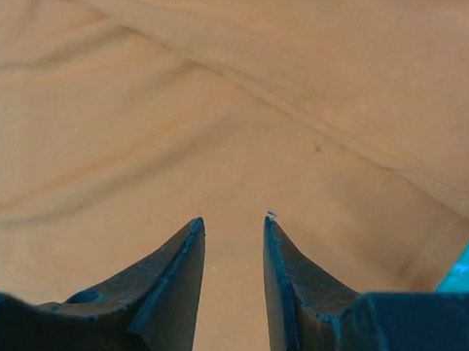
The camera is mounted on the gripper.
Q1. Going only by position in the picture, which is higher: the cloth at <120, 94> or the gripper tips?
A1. the cloth at <120, 94>

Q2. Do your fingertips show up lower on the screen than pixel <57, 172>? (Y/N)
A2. Y

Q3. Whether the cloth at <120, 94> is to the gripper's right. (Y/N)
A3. N

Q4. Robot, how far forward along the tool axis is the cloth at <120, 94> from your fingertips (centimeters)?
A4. 12.0 cm

